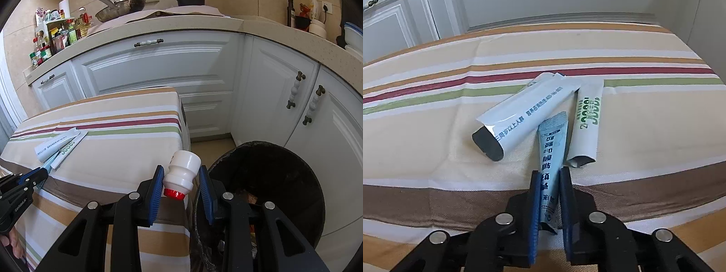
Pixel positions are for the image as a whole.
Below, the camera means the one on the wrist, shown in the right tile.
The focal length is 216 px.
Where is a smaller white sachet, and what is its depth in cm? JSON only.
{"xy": [587, 126], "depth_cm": 14.6}
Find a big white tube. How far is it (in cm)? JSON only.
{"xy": [524, 116], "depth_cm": 14.2}
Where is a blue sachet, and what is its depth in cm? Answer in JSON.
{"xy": [551, 158], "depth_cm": 12.7}
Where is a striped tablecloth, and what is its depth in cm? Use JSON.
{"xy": [389, 140], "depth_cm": 15.8}
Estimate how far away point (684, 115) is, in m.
0.165
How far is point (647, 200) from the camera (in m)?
0.120
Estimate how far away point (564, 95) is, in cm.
17.2
